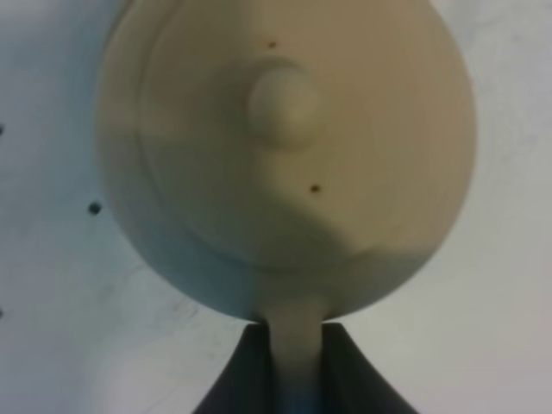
The surface at column 58, row 228 lies at roughly 9.3 in from the camera.
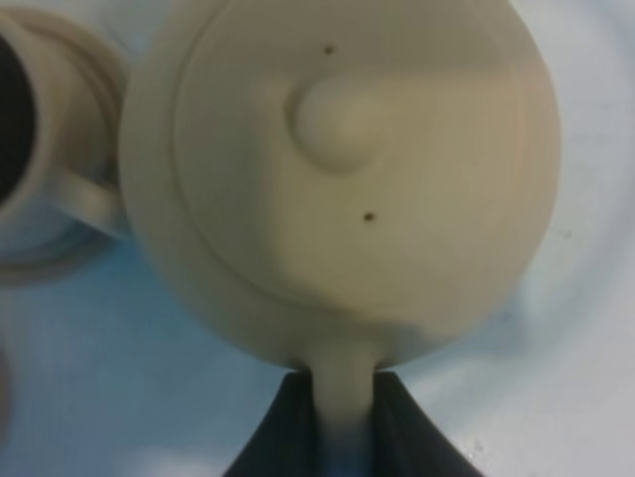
The surface at column 146, row 286 lies at roughly 6.6 in from the camera.
